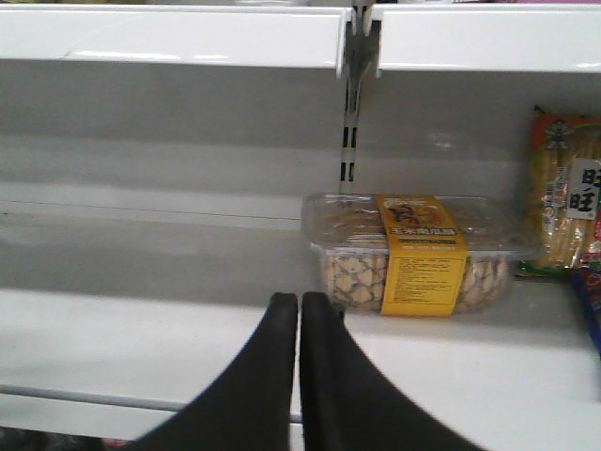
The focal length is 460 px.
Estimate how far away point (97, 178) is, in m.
0.70
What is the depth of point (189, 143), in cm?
65.8
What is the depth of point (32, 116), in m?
0.67
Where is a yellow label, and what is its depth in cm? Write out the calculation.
Position in the image: (428, 251)
Opposite edges: (390, 256), (467, 252)
Size in pixels = √((467 - 390)² + (256 - 252)²) = 77 px
Real size ≈ 7.1 cm
Distance from the camera = focal length × real size / size in pixels = 460 × 7.1 / 77 = 42.4 cm
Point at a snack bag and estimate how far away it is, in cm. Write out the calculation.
Position in the image: (562, 202)
Opposite edges: (560, 275), (571, 117)
Size in pixels = √((571 - 560)² + (275 - 117)²) = 158 px
Real size ≈ 18.6 cm
Distance from the camera = focal length × real size / size in pixels = 460 × 18.6 / 158 = 54.2 cm
